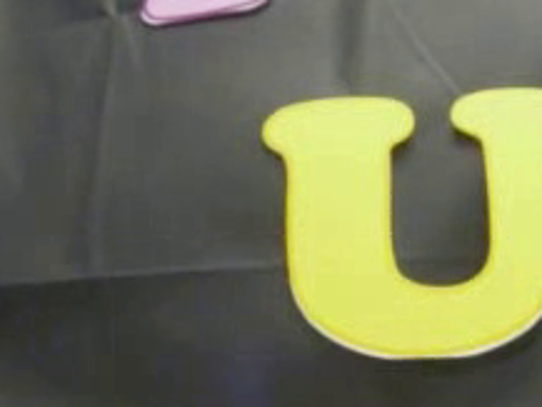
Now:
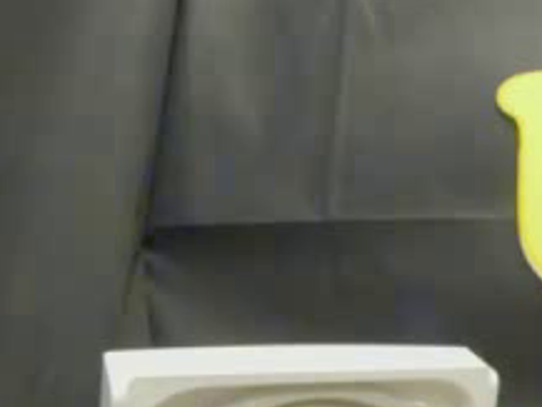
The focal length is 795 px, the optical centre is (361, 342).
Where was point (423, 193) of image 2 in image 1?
[189, 242]
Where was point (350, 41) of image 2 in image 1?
[114, 80]
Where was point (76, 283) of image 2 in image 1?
out of view
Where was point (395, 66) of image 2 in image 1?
[160, 104]
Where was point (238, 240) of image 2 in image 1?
[2, 301]
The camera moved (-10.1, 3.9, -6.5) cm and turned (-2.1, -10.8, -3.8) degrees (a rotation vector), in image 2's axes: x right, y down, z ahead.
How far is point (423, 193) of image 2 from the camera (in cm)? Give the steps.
Same point in image 1: (189, 242)
Lens distortion: too large to triangulate
Estimated depth ≈ 101.3 cm
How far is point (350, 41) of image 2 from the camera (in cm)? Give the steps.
Same point in image 1: (114, 80)
Lens distortion: too large to triangulate
Estimated depth ≈ 105.9 cm
